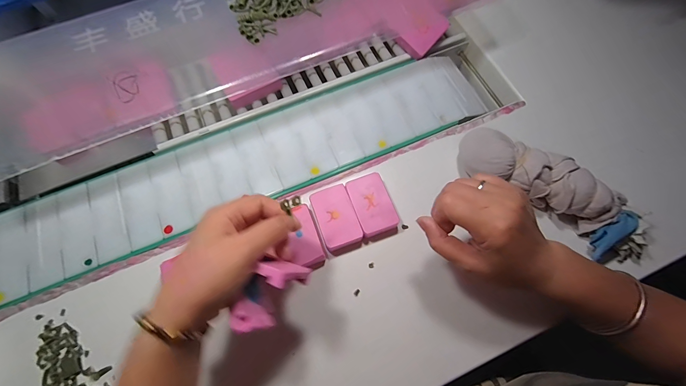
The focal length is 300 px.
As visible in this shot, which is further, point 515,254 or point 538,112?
point 538,112

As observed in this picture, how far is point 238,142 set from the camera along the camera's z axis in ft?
1.334

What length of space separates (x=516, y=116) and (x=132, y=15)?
83.7cm

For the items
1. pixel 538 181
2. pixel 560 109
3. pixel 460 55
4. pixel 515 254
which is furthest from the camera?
pixel 560 109

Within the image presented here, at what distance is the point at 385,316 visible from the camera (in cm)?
34.0

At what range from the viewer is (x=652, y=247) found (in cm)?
35.6

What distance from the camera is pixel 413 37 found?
447 millimetres

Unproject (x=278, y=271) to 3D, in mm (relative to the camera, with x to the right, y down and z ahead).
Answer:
(-49, 60, 231)

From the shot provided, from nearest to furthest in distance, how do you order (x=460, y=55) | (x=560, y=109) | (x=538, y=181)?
(x=538, y=181) < (x=460, y=55) < (x=560, y=109)

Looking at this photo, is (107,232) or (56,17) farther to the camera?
(56,17)

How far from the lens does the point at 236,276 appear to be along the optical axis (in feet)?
0.717

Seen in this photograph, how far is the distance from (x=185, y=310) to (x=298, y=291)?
0.153m

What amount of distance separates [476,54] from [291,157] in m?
0.342

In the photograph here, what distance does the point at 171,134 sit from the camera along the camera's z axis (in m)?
0.428

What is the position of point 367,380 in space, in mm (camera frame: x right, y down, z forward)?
(26, 196, 317)

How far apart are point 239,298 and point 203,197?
0.621 feet

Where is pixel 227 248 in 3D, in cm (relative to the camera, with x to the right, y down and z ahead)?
(-8.3, 4.0, 22.0)

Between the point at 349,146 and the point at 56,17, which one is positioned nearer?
the point at 349,146

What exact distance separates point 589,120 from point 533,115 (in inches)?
4.60

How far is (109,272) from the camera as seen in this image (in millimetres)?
358

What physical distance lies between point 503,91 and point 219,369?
0.524 m

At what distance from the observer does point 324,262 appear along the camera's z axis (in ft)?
1.169

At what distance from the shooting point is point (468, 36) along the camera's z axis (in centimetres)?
48.5
